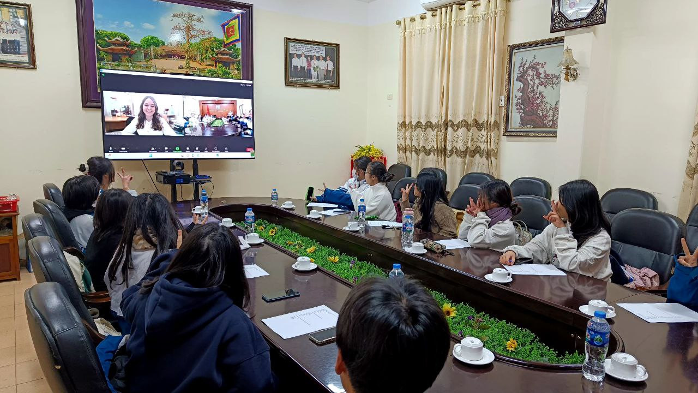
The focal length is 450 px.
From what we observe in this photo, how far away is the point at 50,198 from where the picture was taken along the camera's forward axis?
3.57 meters

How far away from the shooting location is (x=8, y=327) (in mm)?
3254

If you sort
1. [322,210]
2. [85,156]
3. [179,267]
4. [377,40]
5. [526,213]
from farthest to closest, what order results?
[377,40] > [85,156] > [322,210] > [526,213] > [179,267]

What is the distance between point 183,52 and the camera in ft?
17.4

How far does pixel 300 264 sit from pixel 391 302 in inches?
60.1

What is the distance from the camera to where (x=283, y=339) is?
1588 mm

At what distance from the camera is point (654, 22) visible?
3.94 metres

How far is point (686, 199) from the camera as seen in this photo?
3.71 metres

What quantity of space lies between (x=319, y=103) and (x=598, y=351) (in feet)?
17.9

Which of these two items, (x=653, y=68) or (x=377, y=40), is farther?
(x=377, y=40)

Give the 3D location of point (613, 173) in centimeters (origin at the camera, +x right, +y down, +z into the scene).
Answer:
(253, -22, 432)

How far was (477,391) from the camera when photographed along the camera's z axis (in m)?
1.28

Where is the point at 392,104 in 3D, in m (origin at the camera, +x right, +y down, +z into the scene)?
(0.62, -1.30, 6.42)

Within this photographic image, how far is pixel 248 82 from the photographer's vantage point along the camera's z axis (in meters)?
5.39

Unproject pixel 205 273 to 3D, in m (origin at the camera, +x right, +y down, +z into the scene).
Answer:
(-0.42, 0.23, 1.33)

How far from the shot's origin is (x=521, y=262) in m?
2.48

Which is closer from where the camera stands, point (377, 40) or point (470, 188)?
point (470, 188)

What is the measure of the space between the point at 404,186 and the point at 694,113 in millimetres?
2612

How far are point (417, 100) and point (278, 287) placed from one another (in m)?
4.25

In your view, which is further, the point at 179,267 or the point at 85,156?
the point at 85,156

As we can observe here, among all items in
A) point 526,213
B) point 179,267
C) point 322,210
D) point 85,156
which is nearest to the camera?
point 179,267

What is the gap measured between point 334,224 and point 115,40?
11.1ft

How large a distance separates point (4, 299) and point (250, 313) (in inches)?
125
